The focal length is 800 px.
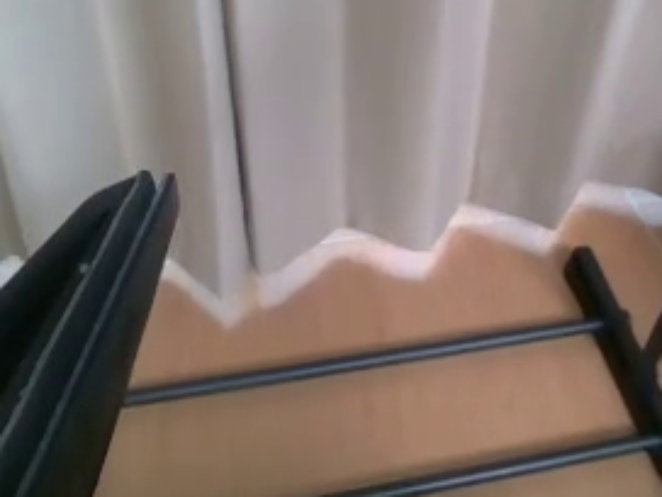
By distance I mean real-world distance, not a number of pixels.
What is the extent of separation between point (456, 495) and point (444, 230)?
1.201 feet

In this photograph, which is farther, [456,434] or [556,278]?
[556,278]

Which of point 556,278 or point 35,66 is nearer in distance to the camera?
point 35,66

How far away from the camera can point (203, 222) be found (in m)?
0.931

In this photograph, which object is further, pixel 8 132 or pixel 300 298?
pixel 300 298

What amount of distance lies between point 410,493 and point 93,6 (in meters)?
0.587

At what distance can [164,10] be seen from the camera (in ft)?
2.413

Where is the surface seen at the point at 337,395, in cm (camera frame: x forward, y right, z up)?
(94.2, 0.9, -17.2)

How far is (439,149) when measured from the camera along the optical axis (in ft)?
3.062

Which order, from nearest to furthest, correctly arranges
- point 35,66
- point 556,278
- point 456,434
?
point 35,66 < point 456,434 < point 556,278

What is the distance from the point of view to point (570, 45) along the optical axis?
0.865 metres

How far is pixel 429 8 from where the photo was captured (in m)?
0.785

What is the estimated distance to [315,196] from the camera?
995 mm

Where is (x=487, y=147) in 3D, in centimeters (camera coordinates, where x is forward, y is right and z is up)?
(102.4, 20.7, 13.3)

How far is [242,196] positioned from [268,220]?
54mm

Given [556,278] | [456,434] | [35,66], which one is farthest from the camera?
[556,278]

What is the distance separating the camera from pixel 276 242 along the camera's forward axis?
994 millimetres

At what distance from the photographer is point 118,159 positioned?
0.905m

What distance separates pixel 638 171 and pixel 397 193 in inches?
14.49

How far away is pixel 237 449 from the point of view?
0.899 m

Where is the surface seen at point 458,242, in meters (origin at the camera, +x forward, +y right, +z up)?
(1.110, 0.182, 0.009)

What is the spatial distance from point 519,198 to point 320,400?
38.2cm

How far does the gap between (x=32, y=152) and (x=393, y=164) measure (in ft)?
1.303
